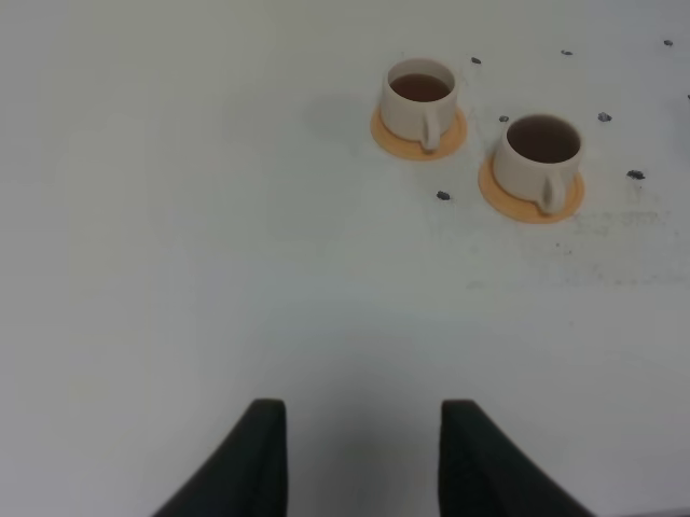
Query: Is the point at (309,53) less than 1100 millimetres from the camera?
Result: yes
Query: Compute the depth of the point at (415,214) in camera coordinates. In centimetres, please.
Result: The depth is 48.4 centimetres.
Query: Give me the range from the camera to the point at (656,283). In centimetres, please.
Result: I'd estimate 44.2 centimetres.
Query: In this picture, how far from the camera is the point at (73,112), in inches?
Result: The camera is 22.0 inches from the point at (73,112).
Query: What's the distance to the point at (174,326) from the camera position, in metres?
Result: 0.426 metres or so.
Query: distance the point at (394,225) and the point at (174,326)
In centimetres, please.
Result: Straight line: 17.0 centimetres.
